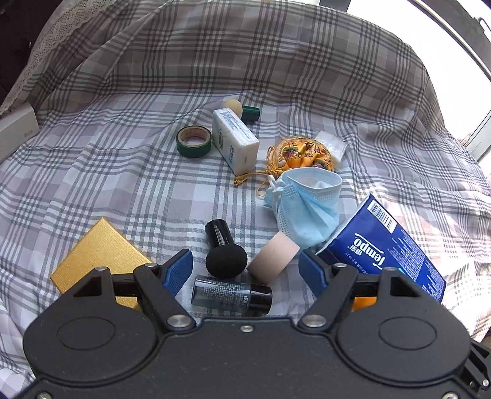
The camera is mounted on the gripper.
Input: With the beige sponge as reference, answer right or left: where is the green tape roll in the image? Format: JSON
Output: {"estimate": "left"}
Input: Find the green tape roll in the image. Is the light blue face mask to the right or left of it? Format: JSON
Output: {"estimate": "right"}
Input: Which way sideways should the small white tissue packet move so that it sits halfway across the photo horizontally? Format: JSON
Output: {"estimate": "left"}
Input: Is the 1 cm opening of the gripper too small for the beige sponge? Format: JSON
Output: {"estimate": true}
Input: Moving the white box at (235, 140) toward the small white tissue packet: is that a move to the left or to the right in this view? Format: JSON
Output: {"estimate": "right"}
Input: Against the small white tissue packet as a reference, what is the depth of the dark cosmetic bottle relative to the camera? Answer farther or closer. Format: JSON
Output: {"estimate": "closer"}
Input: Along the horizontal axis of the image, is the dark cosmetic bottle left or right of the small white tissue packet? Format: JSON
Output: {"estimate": "left"}
